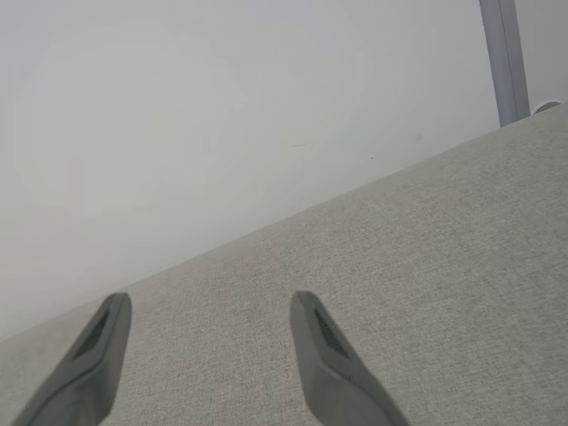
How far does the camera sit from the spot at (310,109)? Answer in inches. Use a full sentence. The camera is separated from the spot at (310,109) by 22.6 inches.
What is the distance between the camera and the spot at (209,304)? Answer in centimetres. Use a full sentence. Measured from the camera, the spot at (209,304) is 34.7 centimetres away.
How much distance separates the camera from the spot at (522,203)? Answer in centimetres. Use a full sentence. Looking through the camera, the spot at (522,203) is about 31.5 centimetres away.
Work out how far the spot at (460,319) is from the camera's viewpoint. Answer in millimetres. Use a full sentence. Seen from the camera, the spot at (460,319) lies at a depth of 244 millimetres.
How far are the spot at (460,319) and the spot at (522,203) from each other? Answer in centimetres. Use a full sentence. The estimated distance from the spot at (522,203) to the spot at (460,319) is 11.7 centimetres.
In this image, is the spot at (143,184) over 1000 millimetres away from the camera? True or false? False
